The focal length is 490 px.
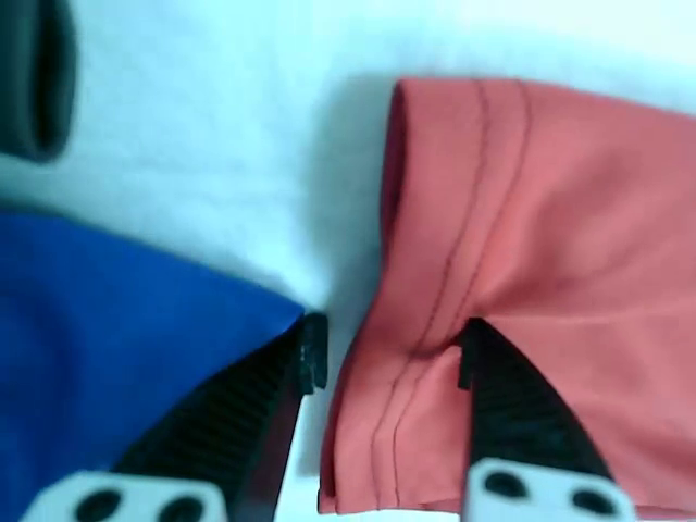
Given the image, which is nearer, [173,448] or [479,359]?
[173,448]

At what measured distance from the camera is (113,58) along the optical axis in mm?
71

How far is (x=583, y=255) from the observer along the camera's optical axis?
0.104 metres

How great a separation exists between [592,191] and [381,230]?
4.2cm

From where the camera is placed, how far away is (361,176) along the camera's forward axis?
0.088 m

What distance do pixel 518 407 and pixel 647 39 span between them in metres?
0.066

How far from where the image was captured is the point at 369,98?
7.9 centimetres

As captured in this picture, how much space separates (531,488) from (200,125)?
76 mm

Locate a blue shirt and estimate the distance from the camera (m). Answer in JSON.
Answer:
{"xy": [109, 326], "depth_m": 0.085}

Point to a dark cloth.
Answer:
[34,76]

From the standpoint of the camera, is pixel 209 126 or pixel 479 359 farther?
pixel 479 359

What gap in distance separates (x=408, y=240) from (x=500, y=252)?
21 millimetres

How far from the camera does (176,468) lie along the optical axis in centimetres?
8.2

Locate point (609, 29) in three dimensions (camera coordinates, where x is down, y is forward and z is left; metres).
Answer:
(-0.035, 0.075, -0.040)

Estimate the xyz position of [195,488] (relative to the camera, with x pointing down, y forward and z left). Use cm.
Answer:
(3.5, 7.6, 2.3)

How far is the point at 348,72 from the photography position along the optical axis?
76 mm

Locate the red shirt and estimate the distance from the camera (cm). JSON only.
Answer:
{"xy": [544, 218], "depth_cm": 9.9}

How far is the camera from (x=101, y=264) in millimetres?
85

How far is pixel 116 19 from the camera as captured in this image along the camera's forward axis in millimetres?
68
